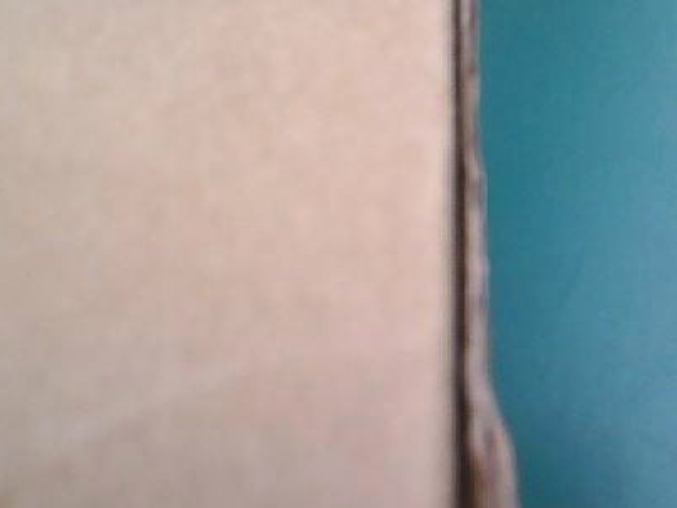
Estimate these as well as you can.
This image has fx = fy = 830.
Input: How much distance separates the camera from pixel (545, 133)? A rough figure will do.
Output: 0.26 meters
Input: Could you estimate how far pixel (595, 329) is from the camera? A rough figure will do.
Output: 0.23 meters
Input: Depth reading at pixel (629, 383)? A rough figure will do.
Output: 0.22 meters
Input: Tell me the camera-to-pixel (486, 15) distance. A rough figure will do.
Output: 0.29 meters
